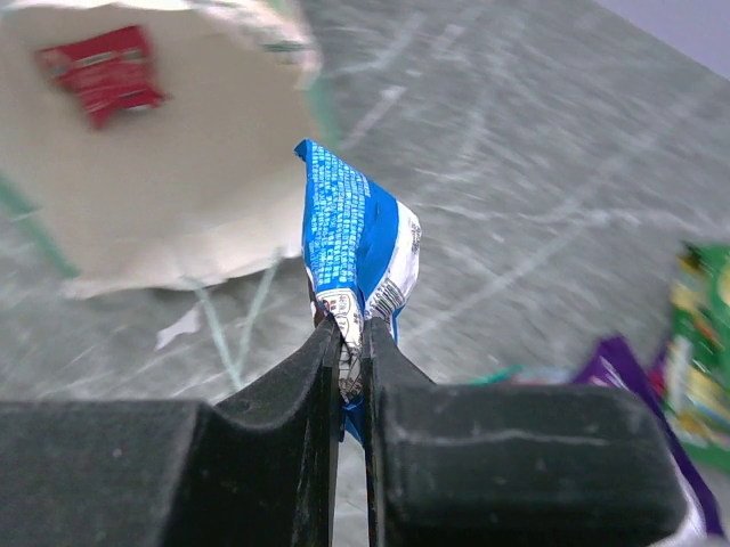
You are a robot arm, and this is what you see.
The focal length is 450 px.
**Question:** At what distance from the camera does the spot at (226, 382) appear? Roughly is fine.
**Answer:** About 33 centimeters.

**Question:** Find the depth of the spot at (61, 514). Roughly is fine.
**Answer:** About 3 centimeters.

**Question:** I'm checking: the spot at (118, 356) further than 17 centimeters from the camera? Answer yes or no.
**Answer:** Yes.

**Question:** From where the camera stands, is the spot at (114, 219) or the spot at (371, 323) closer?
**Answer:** The spot at (371, 323).

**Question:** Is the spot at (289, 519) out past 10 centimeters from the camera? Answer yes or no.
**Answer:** No.

